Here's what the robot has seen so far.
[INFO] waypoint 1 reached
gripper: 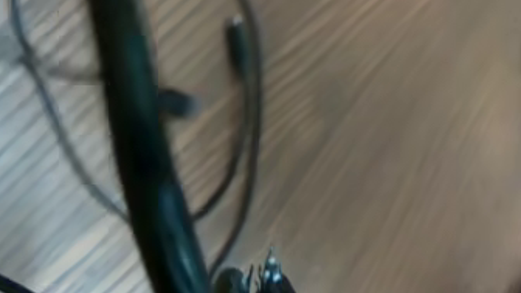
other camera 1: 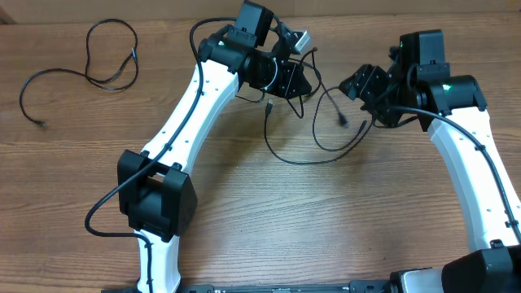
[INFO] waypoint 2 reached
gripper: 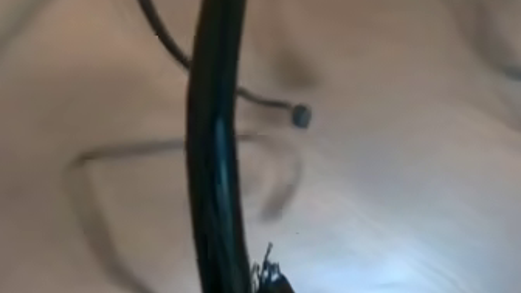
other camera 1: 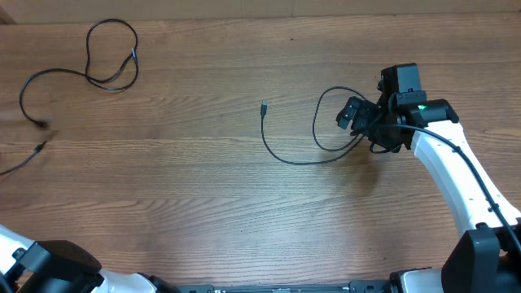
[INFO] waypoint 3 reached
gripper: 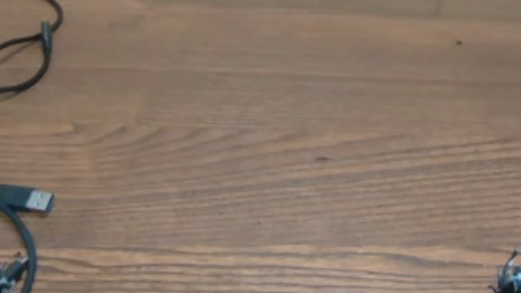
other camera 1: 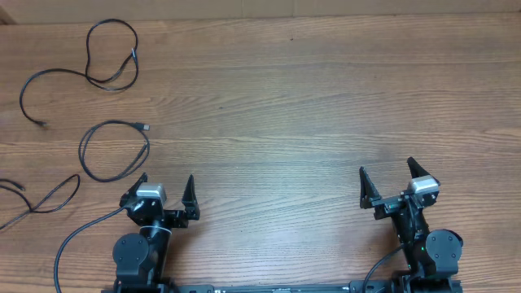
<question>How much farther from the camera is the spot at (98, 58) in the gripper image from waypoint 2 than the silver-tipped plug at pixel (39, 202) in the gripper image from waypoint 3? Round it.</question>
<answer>9cm</answer>
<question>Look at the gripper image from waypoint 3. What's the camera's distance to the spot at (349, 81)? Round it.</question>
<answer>49cm</answer>
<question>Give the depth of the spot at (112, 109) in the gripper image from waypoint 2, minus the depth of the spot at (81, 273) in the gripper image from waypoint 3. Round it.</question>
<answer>12cm</answer>
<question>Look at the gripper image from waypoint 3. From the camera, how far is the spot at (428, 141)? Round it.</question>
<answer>42cm</answer>
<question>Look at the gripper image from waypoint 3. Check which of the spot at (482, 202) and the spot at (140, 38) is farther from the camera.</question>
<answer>the spot at (140, 38)</answer>
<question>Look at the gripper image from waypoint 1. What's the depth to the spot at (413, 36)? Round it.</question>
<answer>45cm</answer>
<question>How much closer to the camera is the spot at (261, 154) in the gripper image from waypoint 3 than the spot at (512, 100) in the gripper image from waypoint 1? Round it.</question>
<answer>15cm</answer>
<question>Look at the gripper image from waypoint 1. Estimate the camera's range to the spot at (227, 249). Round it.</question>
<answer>32cm</answer>
